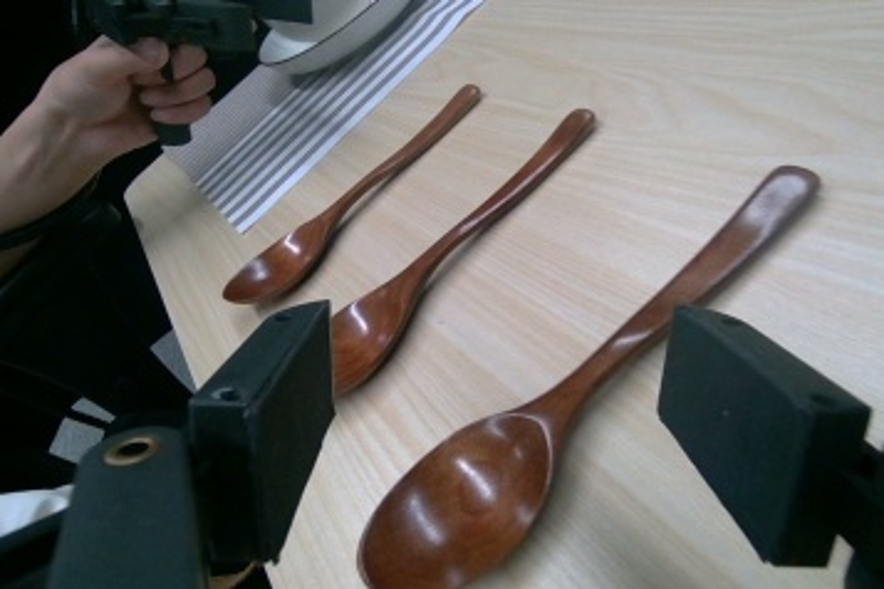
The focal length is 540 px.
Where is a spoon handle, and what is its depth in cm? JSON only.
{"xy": [786, 191], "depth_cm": 16.9}
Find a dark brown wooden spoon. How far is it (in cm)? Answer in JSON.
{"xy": [454, 515], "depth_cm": 15.9}
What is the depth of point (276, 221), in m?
0.35
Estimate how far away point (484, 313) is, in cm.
21.3
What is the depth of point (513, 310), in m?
0.20
